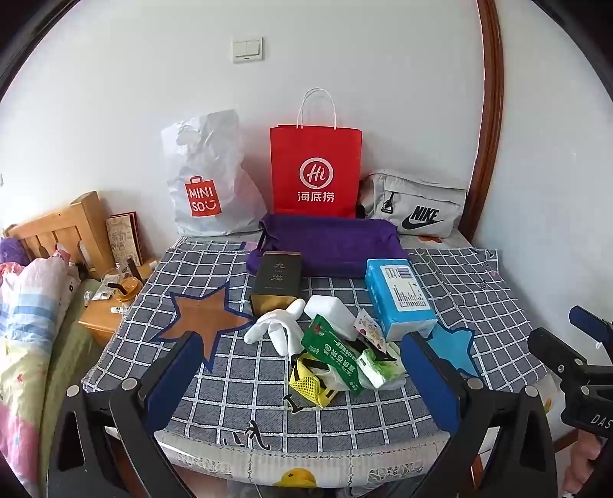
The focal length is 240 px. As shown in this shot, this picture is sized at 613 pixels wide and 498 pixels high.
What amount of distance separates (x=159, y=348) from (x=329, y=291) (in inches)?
12.96

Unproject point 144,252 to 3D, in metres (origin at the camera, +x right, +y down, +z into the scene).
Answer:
(-0.660, -0.058, 0.818)

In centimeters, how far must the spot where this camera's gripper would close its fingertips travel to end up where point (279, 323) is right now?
21.0

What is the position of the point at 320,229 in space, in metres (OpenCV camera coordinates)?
(0.047, -0.100, 0.626)

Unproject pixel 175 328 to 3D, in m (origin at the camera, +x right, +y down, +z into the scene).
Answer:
(-0.226, 0.109, 0.364)

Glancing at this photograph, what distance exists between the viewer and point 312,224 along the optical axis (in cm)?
62.9

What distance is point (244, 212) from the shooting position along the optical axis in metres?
0.570

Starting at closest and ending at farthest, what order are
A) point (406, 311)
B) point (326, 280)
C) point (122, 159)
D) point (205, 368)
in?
point (205, 368), point (406, 311), point (326, 280), point (122, 159)

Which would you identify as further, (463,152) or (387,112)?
(463,152)

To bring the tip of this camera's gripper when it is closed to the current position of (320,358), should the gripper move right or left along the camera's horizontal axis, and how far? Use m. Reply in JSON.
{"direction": "right", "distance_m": 0.022}

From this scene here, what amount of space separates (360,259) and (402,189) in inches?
9.82

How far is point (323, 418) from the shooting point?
0.861ft

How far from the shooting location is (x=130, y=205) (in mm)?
698

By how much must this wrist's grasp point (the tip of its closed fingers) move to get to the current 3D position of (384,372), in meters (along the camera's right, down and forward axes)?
(0.107, 0.103, 0.143)

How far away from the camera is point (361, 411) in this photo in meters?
0.268

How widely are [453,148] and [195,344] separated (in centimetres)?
88.8

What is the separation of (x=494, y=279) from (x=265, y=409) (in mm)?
632

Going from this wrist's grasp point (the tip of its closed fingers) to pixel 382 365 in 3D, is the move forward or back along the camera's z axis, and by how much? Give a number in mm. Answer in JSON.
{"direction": "forward", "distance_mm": 154}

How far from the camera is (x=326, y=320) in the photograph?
310 millimetres

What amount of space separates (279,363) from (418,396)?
0.711 ft

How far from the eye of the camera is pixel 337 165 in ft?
1.804

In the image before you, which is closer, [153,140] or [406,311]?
[406,311]

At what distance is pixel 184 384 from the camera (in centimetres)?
8.3

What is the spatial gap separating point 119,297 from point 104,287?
32.3 cm

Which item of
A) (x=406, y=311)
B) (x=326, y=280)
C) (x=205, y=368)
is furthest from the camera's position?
(x=326, y=280)

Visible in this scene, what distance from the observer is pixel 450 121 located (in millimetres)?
557

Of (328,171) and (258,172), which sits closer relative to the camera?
(328,171)
